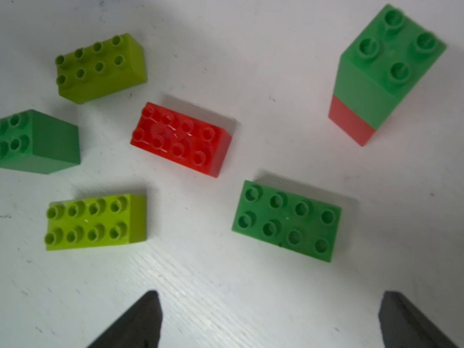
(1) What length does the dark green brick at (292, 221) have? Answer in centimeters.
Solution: around 6.2 cm
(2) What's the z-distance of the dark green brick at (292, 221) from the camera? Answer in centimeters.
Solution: around 16.2 cm
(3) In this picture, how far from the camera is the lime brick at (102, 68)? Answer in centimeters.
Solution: around 20.2 cm
